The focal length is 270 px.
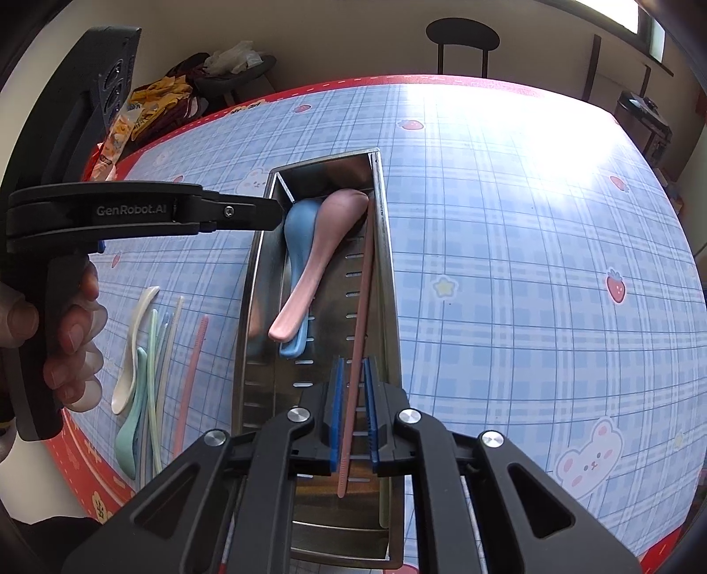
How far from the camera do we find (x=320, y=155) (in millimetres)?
274

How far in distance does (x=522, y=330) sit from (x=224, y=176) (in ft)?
1.20

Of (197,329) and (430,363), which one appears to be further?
(197,329)

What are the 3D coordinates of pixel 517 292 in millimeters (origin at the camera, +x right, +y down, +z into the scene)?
(119, -1, 170)

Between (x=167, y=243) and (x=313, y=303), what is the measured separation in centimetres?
22.6

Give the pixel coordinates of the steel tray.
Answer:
[256, 283]

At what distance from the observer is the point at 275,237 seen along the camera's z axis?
203 millimetres

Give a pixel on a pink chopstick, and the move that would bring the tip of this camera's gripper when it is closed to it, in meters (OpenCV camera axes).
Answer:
(360,327), offset (0.005, -0.014, 0.053)

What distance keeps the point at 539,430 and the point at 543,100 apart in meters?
0.45

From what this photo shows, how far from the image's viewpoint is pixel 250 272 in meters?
0.18

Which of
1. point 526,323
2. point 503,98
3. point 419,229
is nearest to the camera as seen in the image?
point 526,323

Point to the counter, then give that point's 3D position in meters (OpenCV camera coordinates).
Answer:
(508, 265), at (0.118, -0.021, 0.179)

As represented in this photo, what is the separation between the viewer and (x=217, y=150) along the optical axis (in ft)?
1.14

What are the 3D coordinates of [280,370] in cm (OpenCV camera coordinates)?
(-5.0, 5.4, 18.3)

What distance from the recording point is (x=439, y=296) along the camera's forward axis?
7.16 inches

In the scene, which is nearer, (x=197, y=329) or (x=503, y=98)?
(x=197, y=329)

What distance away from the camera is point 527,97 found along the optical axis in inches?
10.52

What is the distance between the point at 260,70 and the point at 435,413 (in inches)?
44.31

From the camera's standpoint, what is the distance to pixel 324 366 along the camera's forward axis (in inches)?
7.03

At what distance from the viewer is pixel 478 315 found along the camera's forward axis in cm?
17.0
